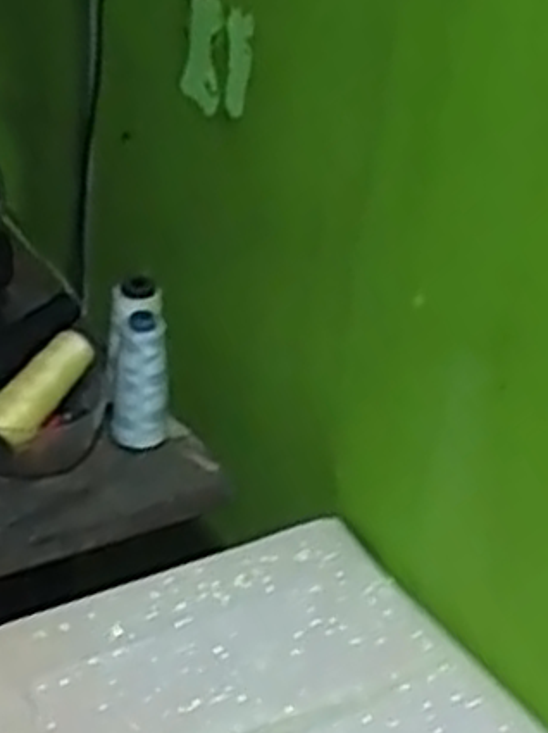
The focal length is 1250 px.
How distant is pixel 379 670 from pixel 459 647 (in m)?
0.063

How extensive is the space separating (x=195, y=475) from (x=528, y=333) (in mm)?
324

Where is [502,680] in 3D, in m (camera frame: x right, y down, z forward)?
(0.150, 0.206, 0.818)

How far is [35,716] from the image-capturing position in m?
0.750

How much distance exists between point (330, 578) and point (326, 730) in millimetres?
130

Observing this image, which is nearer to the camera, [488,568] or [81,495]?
[488,568]

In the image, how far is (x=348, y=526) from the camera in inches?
36.51

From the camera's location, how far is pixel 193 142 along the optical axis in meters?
1.049

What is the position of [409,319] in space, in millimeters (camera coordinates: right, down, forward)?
(87, -29, 826)

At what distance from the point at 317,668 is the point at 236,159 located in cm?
40.3

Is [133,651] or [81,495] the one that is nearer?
[133,651]

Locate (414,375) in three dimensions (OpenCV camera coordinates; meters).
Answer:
(0.092, 0.007, 0.841)

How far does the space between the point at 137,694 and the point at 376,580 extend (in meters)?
0.203

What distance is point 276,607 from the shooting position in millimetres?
849

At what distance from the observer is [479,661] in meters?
0.838

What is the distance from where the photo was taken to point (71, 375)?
98.5cm

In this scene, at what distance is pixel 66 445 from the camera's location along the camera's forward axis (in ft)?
3.180

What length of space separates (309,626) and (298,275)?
0.267m

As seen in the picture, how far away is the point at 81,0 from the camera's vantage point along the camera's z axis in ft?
3.602

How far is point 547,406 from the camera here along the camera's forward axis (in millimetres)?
749
